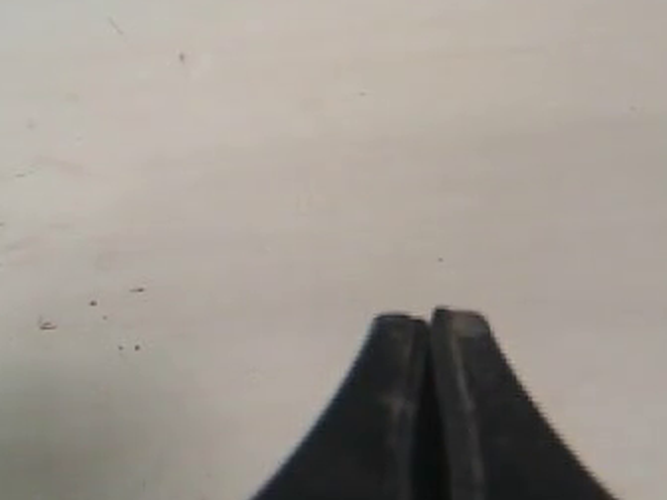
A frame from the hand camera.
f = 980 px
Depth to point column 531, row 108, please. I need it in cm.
44.9cm

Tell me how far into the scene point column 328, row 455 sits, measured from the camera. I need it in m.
0.087m

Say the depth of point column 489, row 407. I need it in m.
0.093m

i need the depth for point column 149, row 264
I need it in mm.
404mm

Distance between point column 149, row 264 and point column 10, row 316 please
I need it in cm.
5.3cm

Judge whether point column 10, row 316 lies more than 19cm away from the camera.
yep

